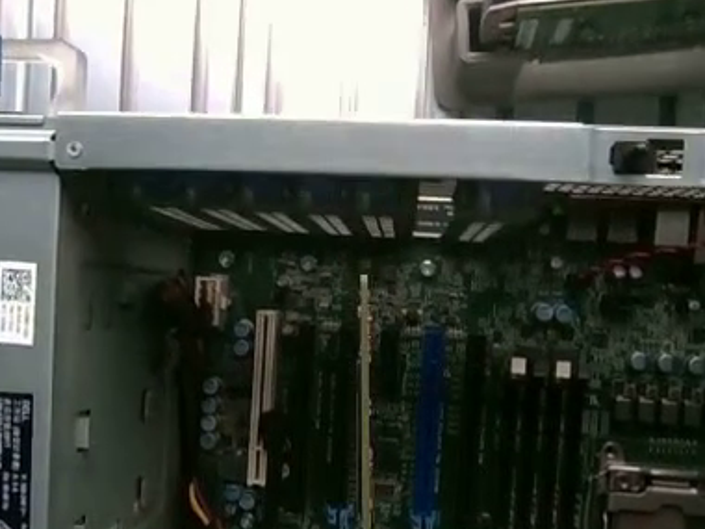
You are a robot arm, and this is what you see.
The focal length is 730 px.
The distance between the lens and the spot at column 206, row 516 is 321 mm.
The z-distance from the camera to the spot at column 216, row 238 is 369 mm.
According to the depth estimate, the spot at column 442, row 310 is 359 mm from the camera.
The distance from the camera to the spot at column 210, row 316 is 333 mm.
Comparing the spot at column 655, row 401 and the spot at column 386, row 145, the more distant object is the spot at column 655, row 401.
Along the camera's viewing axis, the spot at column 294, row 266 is 366 mm out.
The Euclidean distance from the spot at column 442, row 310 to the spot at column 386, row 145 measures 161 mm.
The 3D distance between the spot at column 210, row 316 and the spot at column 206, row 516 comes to 91 mm.
